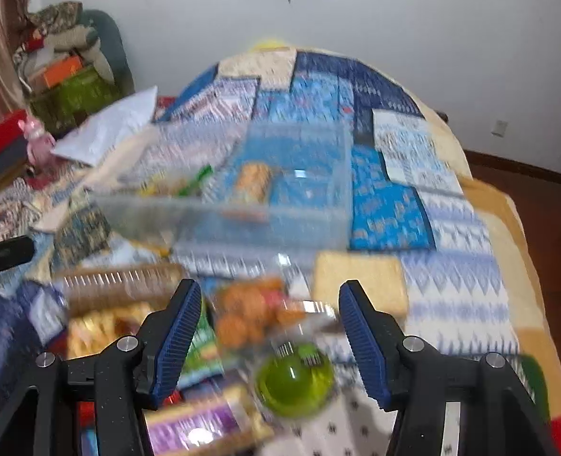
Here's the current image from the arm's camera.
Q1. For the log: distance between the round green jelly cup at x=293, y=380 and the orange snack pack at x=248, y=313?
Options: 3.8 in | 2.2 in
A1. 2.2 in

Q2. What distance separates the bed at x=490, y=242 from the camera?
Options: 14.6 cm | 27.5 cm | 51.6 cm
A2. 27.5 cm

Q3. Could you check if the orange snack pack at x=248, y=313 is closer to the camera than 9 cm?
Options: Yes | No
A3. No

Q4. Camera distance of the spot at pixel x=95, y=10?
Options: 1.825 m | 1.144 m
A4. 1.144 m

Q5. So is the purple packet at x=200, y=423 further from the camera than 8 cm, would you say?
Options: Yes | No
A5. Yes

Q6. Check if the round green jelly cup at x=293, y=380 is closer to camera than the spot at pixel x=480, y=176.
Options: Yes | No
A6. Yes

